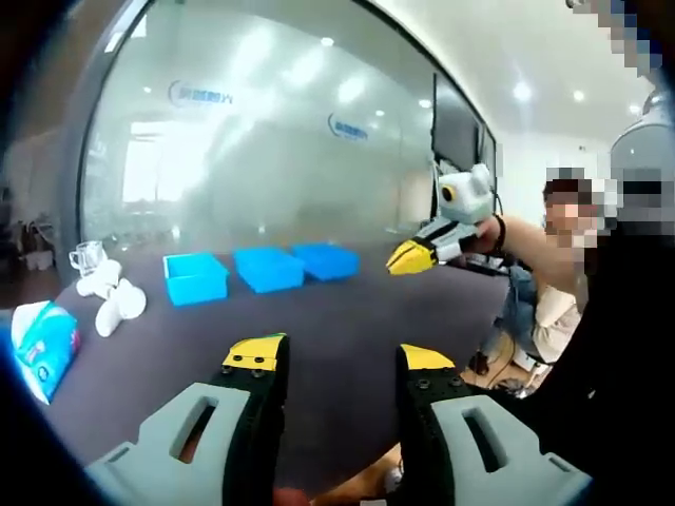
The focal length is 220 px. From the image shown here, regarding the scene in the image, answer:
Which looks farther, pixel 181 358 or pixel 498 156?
pixel 498 156

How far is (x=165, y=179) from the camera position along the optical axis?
1.625 ft

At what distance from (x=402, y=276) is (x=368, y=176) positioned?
0.627m

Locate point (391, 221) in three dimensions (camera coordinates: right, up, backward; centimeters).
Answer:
(27.2, 11.9, -124.7)

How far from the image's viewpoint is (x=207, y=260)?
438 mm

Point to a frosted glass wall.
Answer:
[263, 137]

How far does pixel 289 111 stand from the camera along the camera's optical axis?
720 mm

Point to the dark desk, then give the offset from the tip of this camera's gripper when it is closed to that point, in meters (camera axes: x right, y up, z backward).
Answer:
(317, 317), offset (-0.039, -0.068, -0.215)

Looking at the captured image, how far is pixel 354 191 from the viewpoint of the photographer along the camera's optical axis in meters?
1.015

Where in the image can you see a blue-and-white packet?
[43,347]

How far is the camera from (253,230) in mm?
737

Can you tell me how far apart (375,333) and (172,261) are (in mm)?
442

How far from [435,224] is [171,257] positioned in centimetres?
52.8

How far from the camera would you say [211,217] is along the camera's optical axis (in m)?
0.627

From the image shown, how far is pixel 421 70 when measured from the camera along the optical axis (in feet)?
4.020

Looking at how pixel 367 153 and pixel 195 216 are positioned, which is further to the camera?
pixel 367 153

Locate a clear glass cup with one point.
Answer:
(84, 255)

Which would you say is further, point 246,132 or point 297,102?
point 297,102

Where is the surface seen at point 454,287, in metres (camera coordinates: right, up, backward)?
(0.283, -0.114, -0.518)

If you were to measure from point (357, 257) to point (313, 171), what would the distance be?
458 mm

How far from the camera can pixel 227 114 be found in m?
0.574
